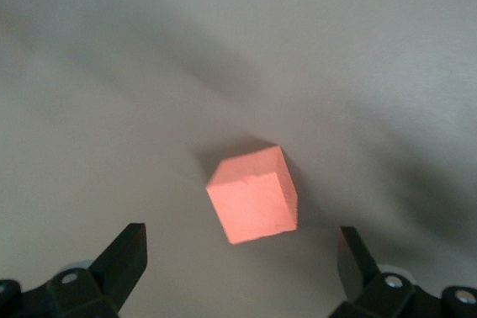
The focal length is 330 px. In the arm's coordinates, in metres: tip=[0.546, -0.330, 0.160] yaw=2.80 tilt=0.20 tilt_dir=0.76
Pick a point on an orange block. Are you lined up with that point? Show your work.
Orange block: pixel (250, 188)
Going straight down, the gripper lands at: (267, 141)
Error right in the picture ≈ -0.009 m
Error up in the picture ≈ -0.019 m
Picture right, in the arm's axes = (cos(yaw), sin(yaw)) = (cos(2.80), sin(2.80)) = (-0.942, 0.335)
Picture up, in the arm's axes = (-sin(yaw), cos(yaw)) = (-0.335, -0.942)
Move = error right × picture right + error up × picture up = -0.009 × (-0.942, 0.335) + (-0.019) × (-0.335, -0.942) = (0.015, 0.015) m
Target = tip + move = (0.546, -0.330) + (0.015, 0.015) = (0.561, -0.315) m
Distance to move = √(0.015² + 0.015²) = 0.021 m
Lined up (within 0.02 m)? 0.021 ≥ 0.02, so no
